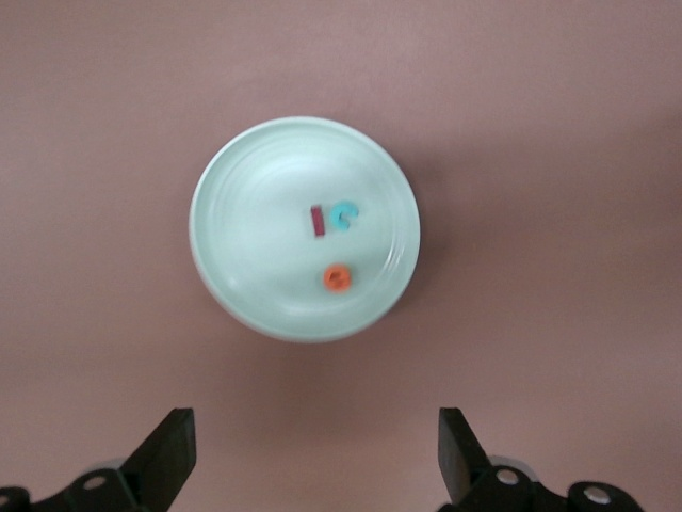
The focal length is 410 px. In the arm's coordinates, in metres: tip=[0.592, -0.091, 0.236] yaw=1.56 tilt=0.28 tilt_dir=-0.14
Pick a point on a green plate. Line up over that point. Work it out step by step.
Green plate: pixel (290, 180)
Where the gripper would land: (341, 239)
Offset right in the picture ≈ -0.044 m
Offset up in the picture ≈ 0.054 m
Picture right, in the arm's axes = (cos(yaw), sin(yaw)) = (cos(1.56), sin(1.56)) = (0.011, 1.000)
Picture up, in the arm's axes = (-sin(yaw), cos(yaw)) = (-1.000, 0.011)
Move = offset right * picture right + offset up * picture up = -0.044 * (0.011, 1.000) + 0.054 * (-1.000, 0.011) = (-0.054, -0.043) m
Target = tip + move = (0.592, -0.091) + (-0.054, -0.043) = (0.538, -0.134) m
Length of the move = sqrt((-0.054)^2 + (-0.043)^2) = 0.069 m
Lined up to begin with (within 0.02 m)? 0.069 >= 0.02, so no
